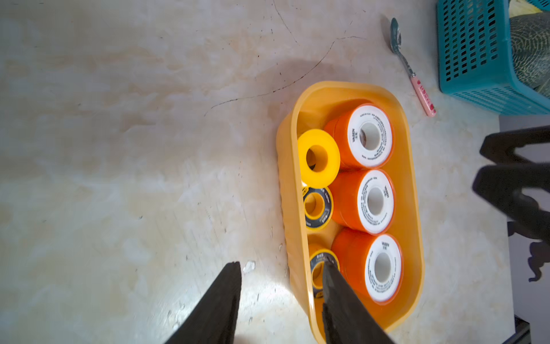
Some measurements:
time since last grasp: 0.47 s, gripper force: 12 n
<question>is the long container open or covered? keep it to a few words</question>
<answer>open, no lid</answer>
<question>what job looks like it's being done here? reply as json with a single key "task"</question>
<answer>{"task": "sorting or packing rolls in a tray"}</answer>
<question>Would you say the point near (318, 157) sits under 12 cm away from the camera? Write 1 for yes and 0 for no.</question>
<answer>0</answer>
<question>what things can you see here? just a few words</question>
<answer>tape rolls, long tray, spoon, teal basket, gripper fingers</answer>
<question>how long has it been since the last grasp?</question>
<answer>it's been 0.47 s since the last grasp.</answer>
